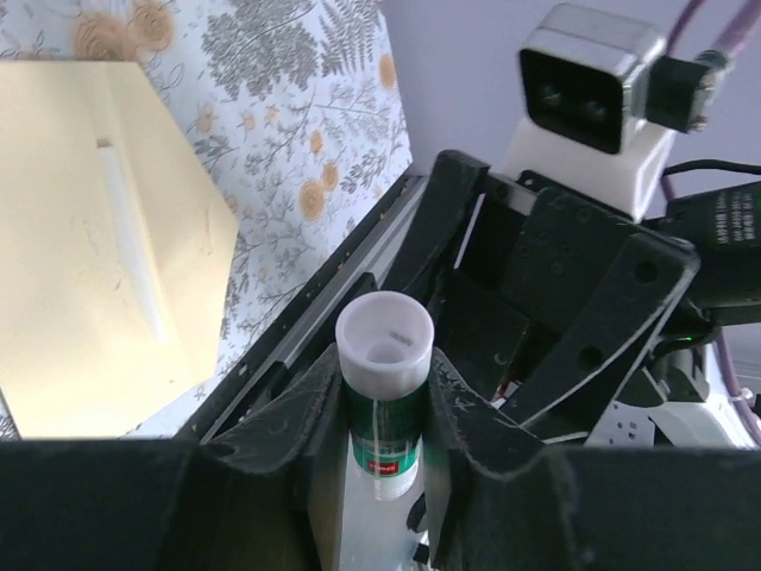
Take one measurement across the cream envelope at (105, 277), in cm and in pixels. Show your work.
Physical span ≈ 22.0 cm
Edge pixels: (12, 63), (162, 406)
Span in the image = √((162 - 12)² + (406 - 63)²) = 374 px
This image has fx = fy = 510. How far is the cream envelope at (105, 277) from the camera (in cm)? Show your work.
Depth = focal length × physical span / span in the image = 510 × 22.0 / 374 = 30.0 cm
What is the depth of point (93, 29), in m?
0.289
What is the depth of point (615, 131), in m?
0.176
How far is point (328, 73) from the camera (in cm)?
50.0
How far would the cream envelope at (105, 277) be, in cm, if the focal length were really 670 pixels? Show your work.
Depth = focal length × physical span / span in the image = 670 × 22.0 / 374 = 39.4 cm
